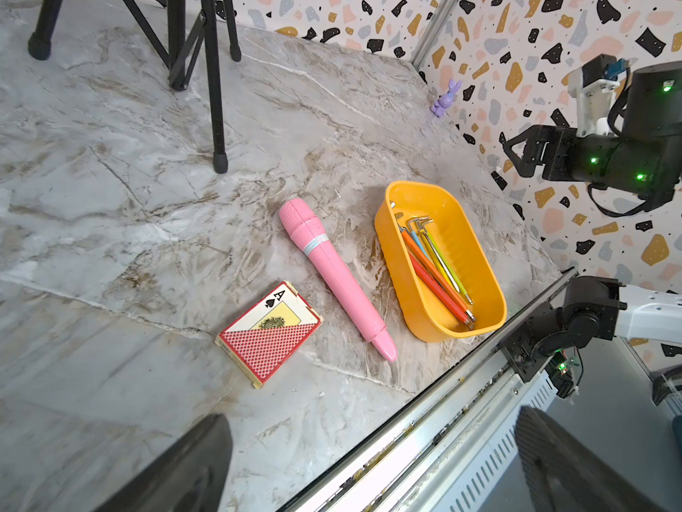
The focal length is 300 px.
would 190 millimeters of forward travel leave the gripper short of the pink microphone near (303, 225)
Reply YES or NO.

YES

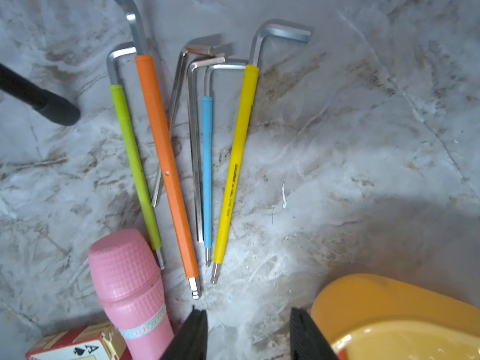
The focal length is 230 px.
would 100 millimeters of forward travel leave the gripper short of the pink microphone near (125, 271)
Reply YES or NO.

NO

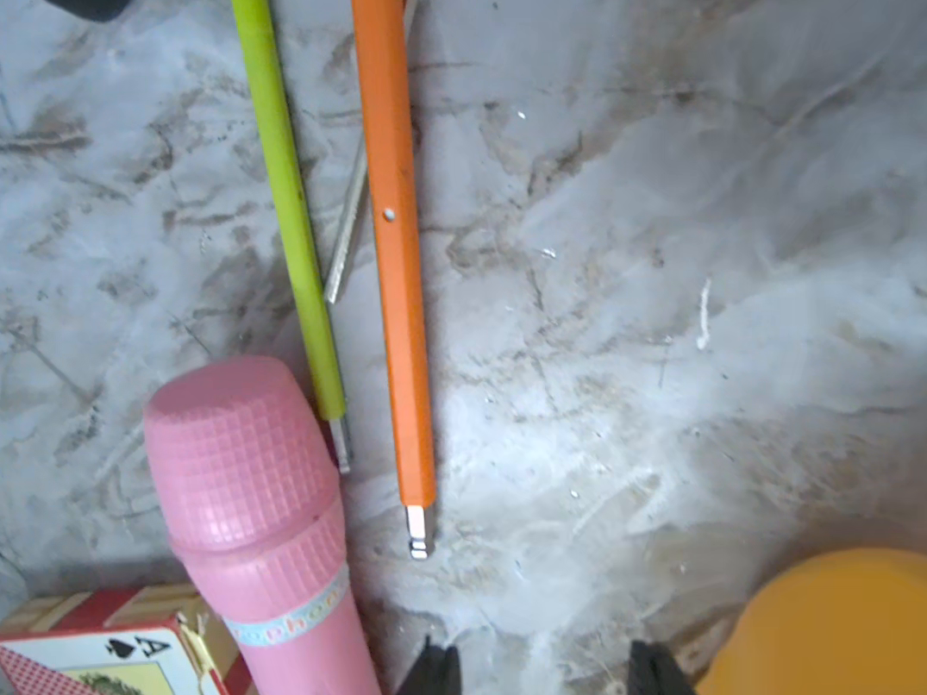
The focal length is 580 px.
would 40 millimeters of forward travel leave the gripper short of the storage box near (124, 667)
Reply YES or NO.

YES

